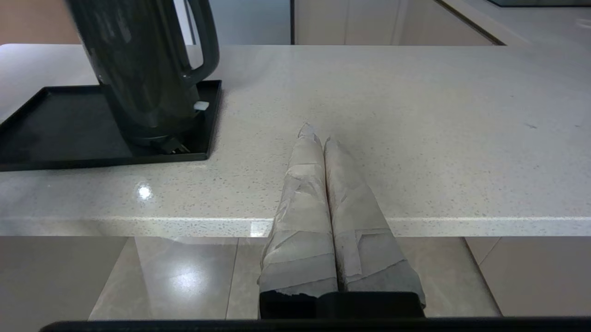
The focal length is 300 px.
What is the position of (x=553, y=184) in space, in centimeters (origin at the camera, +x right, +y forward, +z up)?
(35.9, 41.1, -2.4)

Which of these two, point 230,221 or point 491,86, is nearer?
point 230,221

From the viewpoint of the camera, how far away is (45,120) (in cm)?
49.0

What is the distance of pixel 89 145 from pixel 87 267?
932 millimetres

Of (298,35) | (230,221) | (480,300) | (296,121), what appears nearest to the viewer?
(230,221)

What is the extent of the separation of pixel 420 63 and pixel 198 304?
3.662 feet

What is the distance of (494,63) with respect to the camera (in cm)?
69.6

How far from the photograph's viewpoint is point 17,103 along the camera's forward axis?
1.706ft

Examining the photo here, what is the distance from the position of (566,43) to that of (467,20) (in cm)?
40.9

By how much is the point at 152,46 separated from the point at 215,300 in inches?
40.47

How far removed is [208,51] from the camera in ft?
1.360

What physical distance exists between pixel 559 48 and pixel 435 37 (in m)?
0.679

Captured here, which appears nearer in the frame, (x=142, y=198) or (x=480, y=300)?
(x=142, y=198)

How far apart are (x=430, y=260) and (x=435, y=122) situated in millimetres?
957

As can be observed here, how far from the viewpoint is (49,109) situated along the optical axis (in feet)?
1.684

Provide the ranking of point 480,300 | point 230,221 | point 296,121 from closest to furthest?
point 230,221 → point 296,121 → point 480,300

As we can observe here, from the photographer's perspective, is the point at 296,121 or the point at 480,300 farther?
the point at 480,300

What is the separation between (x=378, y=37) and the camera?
5.922 feet

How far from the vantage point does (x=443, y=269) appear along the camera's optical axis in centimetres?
124.6

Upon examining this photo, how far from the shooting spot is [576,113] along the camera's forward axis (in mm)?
539

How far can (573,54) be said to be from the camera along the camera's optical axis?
2.427 feet

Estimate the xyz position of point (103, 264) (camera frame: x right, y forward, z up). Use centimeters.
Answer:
(-79.6, 121.0, -39.9)

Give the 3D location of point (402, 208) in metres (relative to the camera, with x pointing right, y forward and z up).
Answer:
(0.131, 0.369, -0.051)
